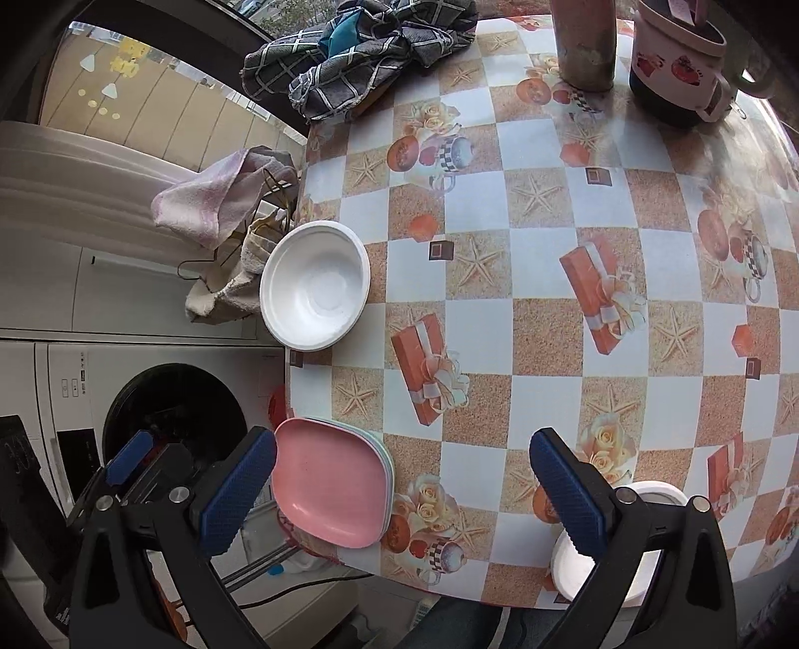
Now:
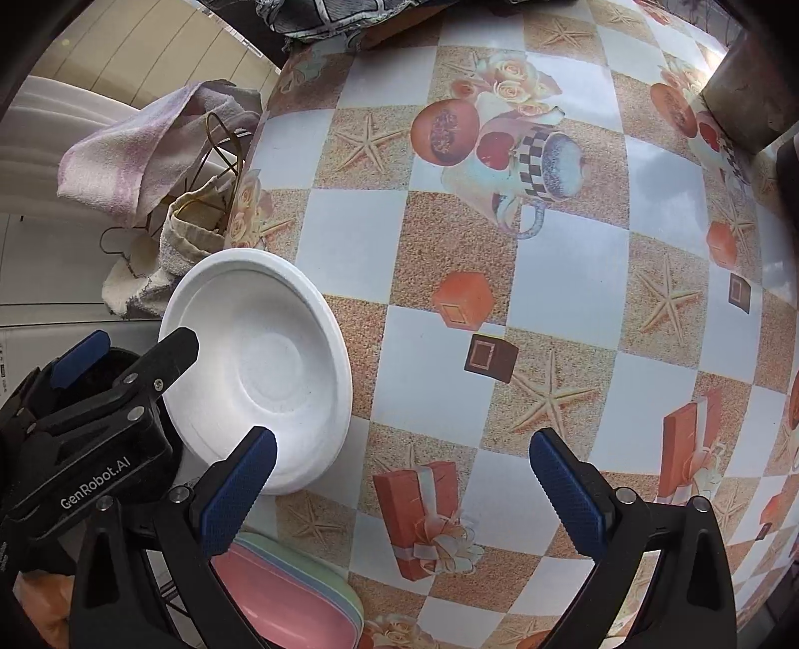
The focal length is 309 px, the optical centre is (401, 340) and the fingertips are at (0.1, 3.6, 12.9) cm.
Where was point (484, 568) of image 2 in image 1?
[474, 396]
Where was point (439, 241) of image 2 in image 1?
[407, 206]
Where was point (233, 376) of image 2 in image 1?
[305, 301]
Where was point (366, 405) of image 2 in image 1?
[382, 294]
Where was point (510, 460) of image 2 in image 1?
[465, 303]
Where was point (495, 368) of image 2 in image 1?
[444, 255]
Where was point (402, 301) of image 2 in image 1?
[394, 237]
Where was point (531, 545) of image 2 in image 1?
[499, 366]
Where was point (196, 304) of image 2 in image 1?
[282, 262]
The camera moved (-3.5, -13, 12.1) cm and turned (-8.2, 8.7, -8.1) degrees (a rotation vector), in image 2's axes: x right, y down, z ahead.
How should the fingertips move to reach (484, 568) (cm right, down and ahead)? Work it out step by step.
Same point in image 1: (474, 396)
Lens distortion: too large to triangulate
Depth by eye: about 15.3 cm
Right of the camera: about 5.3 cm
Down from the camera: about 14.6 cm
From the fingertips = (right, down, depth) - fingertips = (5.3, 14.6, 15.3) - (0.1, 3.6, 12.9) = (5.2, 11.0, 2.4) cm
Between the fingers? no
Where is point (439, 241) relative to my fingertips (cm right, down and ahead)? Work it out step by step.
Same point in image 1: (407, 206)
Lens distortion: too large to triangulate
Depth by eye: about 15.3 cm
Right of the camera: about 1.9 cm
Down from the camera: about -5.1 cm
From the fingertips = (right, down, depth) - fingertips = (1.9, -5.1, 15.3) - (0.1, 3.6, 12.9) = (1.8, -8.7, 2.4) cm
Between the fingers? no
